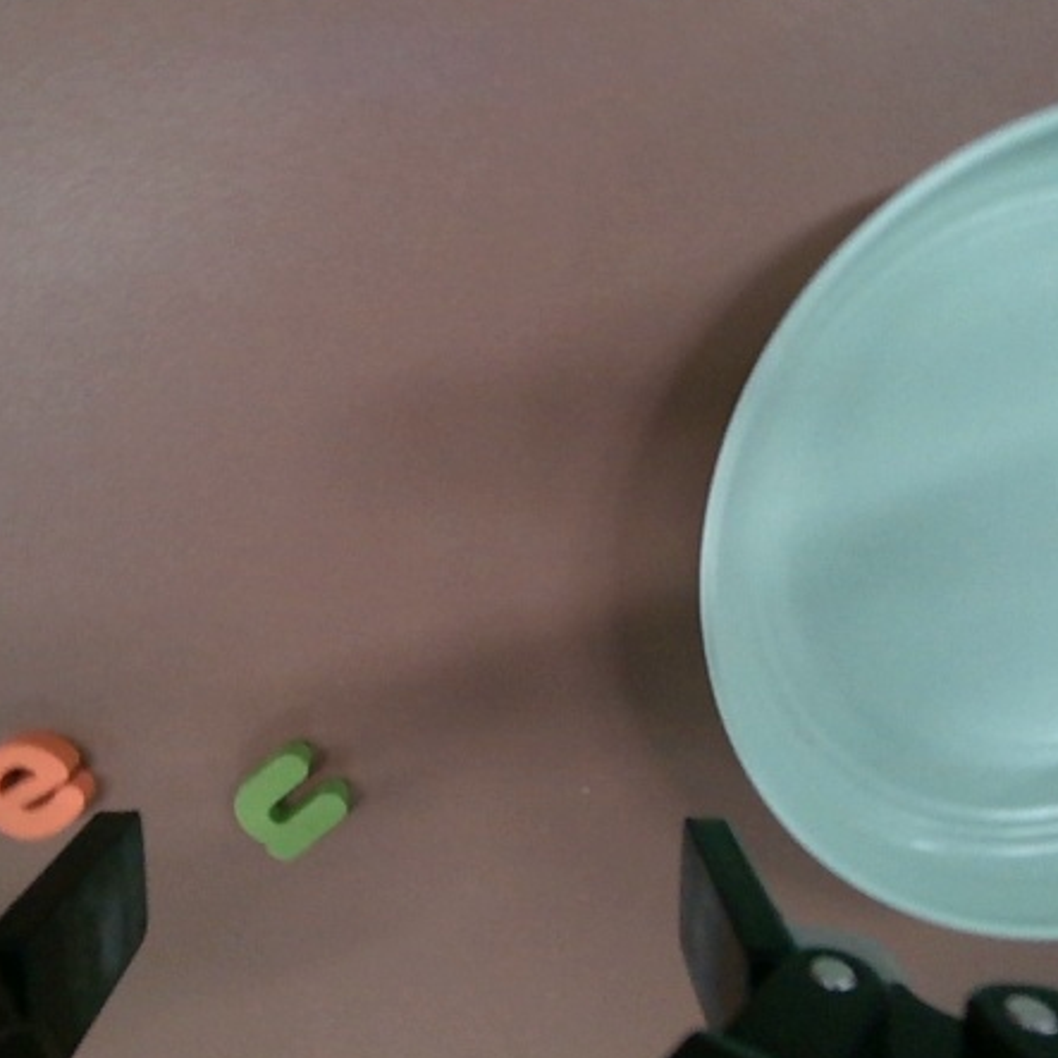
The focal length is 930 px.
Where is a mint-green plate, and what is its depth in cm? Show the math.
Location: (977, 474)
Edges: (970, 146), (970, 927)
Size in the image = 927 - 146 = 781 px
Actual size ~ 18.5 cm
Distance = focal length * actual size / size in the image = 930 * 18.5 / 781 = 22.0 cm
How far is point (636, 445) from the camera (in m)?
0.222
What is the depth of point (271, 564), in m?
0.224
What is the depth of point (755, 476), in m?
0.212
